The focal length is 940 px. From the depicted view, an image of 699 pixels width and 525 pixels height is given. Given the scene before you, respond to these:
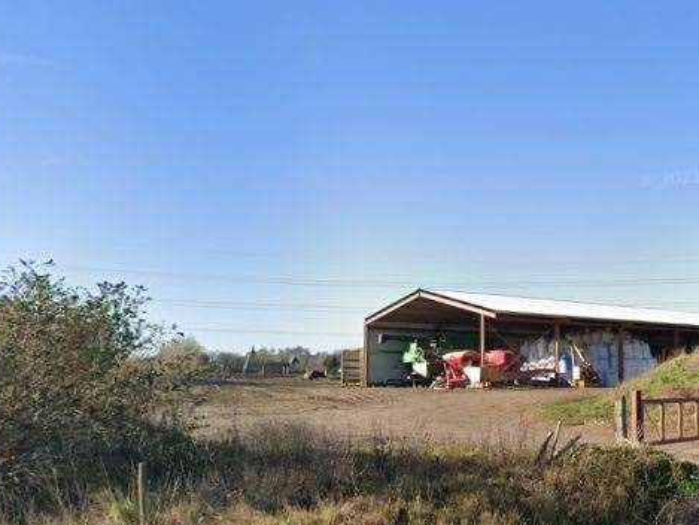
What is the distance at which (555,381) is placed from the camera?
1501 inches

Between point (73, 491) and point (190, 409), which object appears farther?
point (190, 409)

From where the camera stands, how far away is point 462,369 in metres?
39.4

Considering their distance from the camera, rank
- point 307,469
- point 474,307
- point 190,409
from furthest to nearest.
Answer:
point 474,307, point 190,409, point 307,469

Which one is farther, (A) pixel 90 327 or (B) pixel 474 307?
(B) pixel 474 307

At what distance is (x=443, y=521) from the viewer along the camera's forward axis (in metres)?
9.14

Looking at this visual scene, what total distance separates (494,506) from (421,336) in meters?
37.0

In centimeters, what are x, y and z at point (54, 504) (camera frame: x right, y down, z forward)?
(-302, 252, 1042)

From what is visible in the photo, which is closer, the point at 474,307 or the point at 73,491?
the point at 73,491

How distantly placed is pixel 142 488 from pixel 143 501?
0.23 metres

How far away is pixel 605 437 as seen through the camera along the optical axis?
1831 centimetres

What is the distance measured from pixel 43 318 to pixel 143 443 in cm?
190

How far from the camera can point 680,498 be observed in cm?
1102

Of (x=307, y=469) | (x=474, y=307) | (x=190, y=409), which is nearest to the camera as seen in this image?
(x=307, y=469)

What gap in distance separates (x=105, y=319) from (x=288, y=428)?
2.58 meters

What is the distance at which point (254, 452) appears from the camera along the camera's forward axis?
11.5 meters

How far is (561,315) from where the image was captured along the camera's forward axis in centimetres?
3826

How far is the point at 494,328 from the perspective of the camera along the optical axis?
41881mm

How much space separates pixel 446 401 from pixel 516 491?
62.6 ft

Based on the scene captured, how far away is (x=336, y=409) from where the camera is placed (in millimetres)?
26431

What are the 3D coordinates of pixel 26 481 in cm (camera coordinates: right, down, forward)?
(-345, 236, 1089)

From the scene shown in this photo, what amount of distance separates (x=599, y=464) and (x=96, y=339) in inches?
245

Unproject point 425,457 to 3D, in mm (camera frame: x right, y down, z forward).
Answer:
(930, 2358, 11477)
